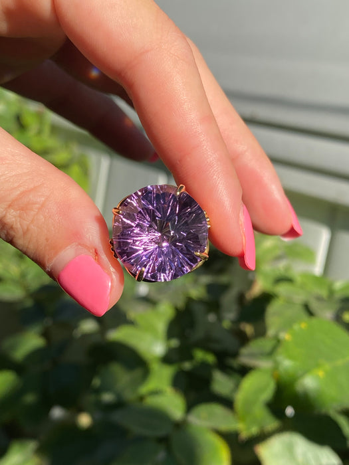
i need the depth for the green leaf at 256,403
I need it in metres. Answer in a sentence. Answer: That's 0.325 m.
